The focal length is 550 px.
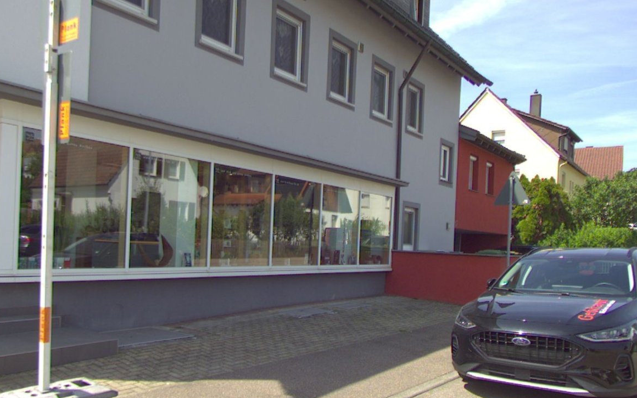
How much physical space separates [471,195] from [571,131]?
72.5 feet

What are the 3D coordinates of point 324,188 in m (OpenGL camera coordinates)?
(0.10, 0.21, -11.50)

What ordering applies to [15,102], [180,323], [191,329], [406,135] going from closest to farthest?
1. [15,102]
2. [191,329]
3. [180,323]
4. [406,135]

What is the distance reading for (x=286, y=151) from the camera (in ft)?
32.4

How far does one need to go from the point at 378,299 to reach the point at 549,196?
18.8 m

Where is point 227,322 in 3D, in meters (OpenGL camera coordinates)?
(-1.44, -1.88, -8.42)

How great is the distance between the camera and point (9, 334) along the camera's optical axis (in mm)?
5641

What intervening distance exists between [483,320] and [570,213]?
86.3ft

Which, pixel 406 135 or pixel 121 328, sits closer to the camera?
pixel 121 328

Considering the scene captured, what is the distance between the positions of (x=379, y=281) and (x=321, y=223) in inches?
128

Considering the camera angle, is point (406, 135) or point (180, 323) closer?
point (180, 323)

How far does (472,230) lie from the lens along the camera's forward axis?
22.2 m

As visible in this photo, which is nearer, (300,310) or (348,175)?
(300,310)

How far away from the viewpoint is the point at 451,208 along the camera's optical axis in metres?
17.8

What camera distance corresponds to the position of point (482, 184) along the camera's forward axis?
20.3 metres

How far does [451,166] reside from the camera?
18069 mm

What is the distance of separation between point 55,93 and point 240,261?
307 inches

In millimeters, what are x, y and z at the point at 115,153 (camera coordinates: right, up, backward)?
(-4223, 924, -11013)

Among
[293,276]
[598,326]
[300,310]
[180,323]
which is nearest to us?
[598,326]

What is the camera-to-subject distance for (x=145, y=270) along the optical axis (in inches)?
298

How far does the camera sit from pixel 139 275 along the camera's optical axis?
745 cm

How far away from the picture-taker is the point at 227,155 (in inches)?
358

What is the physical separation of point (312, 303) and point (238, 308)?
75.7 inches
